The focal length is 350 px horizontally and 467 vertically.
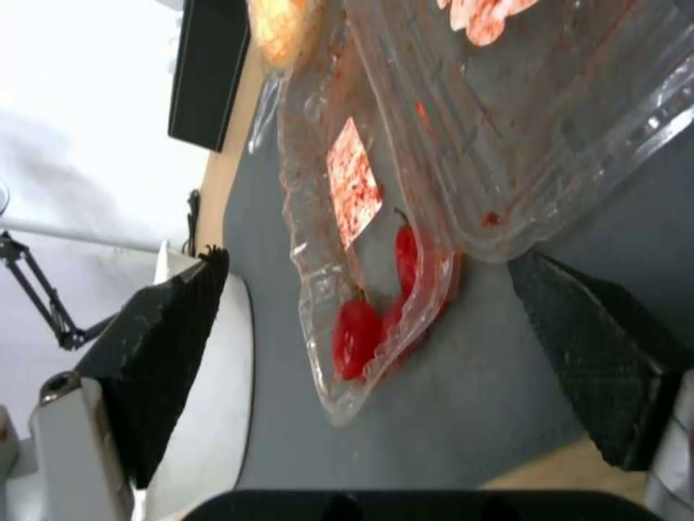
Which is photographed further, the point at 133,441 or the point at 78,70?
the point at 78,70

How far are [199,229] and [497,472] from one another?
0.796 m

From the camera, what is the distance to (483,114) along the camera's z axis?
0.148 metres

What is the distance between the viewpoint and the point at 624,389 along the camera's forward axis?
0.075 meters

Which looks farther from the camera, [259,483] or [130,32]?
[130,32]

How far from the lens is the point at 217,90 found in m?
0.598

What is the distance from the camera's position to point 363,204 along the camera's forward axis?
21.3 cm

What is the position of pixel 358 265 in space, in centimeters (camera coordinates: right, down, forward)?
(0.7, 0.3, 21.3)

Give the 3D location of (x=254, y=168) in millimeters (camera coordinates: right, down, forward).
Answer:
(-118, -86, 448)

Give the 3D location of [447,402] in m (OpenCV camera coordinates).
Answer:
(0.043, 0.047, 0.153)

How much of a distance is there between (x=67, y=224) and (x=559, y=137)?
1.075 m

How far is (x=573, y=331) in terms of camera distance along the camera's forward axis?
0.091 metres

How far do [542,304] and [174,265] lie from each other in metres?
0.343

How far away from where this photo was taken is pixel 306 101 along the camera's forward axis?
0.289 meters

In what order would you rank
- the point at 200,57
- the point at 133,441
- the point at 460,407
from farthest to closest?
the point at 200,57
the point at 460,407
the point at 133,441

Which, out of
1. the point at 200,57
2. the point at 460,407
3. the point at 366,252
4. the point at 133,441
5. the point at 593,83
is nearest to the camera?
the point at 133,441

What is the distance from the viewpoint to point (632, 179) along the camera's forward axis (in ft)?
0.329

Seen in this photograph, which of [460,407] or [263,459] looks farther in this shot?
[263,459]

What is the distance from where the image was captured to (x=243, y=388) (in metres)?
0.346

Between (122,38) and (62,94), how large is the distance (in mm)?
158

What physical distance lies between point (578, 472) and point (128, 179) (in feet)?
3.120

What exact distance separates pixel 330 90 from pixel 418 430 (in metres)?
0.194

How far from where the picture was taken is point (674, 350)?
7.1 cm
